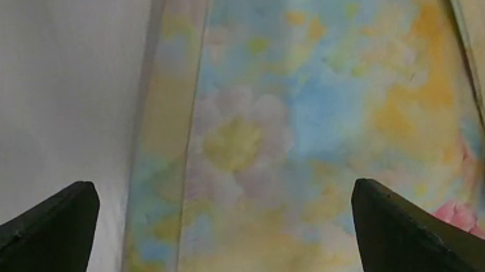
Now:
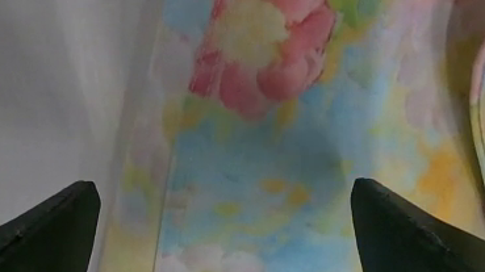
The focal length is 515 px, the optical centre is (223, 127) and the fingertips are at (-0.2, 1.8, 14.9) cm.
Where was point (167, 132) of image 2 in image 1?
out of view
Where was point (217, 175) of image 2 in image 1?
[249, 8]
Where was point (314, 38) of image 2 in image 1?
out of view
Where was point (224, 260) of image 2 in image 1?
[253, 105]
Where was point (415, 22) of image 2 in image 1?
out of view
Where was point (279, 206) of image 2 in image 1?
[301, 40]
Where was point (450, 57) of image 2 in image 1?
out of view
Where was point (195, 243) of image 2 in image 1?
[229, 84]
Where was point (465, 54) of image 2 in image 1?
out of view
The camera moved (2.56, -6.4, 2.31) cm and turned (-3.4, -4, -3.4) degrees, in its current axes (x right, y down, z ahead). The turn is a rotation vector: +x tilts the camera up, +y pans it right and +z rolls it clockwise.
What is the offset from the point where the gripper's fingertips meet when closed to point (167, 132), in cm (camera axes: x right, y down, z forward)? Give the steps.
Match in image 1: out of view, so can't triangulate
Depth ~ 15.6 cm
Right of the camera = (x - centre x) * depth / focal length = (167 - 223) * 15.6 / 515 = -1.7 cm
Down from the camera = (y - centre y) * depth / focal length = (132 - 127) * 15.6 / 515 = 0.2 cm
From the fingertips = (right, down, depth) - fingertips = (-1.7, 0.2, 15.6) - (-0.2, 1.8, 14.9) = (-1.5, -1.6, 0.7) cm
If I closed now, would that point be between the fingertips? no
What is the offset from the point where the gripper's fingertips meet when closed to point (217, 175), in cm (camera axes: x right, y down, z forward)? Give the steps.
Match in image 1: (249, 8)
Lens distortion: small
With the camera's turn undone = (249, 8) rotated by (3.4, 4, 3.4) degrees = (294, -23)
Shift in y = -23 - 175 = -198 px
Pixels from centre = -23 - 127 = -150 px
Depth = (focal length * move down - pixels from centre * move ahead) / shift = (515 * (-6.4) - (-150) * 2.31) / (-198) = (-3296 - (-346.5)) / (-198) = -2949.5 / (-198) = 14.9 cm
Right of the camera = (x - centre x) * depth / focal length = (217 - 223) * 14.9 / 515 = -0.2 cm
Down from the camera = (y - centre y) * depth / focal length = (175 - 127) * 14.9 / 515 = 1.4 cm
From the fingertips = (right, down, depth) - fingertips = (-0.2, 1.4, 14.9) - (-0.2, 1.8, 14.9) = (0.0, -0.4, 0.0) cm
If I closed now, would that point be between the fingertips? yes
